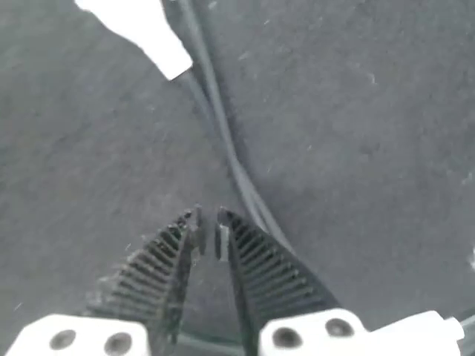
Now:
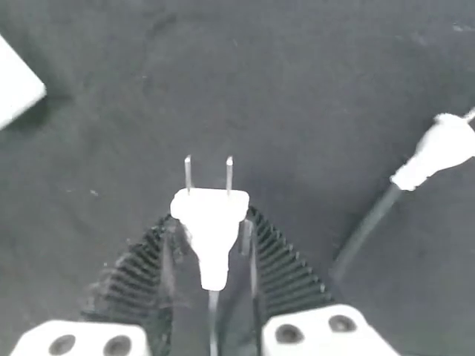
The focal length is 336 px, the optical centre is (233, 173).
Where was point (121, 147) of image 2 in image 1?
out of view
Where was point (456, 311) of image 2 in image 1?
hidden
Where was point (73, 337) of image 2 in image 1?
on the gripper
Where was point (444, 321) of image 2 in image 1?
hidden
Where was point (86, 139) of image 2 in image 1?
out of view
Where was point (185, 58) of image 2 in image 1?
out of view
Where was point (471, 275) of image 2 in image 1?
hidden
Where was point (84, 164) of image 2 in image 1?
out of view
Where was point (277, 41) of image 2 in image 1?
out of view
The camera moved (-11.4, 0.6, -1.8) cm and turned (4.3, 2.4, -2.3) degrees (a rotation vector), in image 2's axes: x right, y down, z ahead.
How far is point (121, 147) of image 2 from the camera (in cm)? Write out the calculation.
In image 1: out of view, so can't triangulate
Depth by eye ≈ 15.1 cm
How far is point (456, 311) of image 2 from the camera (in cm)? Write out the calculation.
In image 1: hidden, so can't triangulate
Depth by eye ≈ 20.2 cm
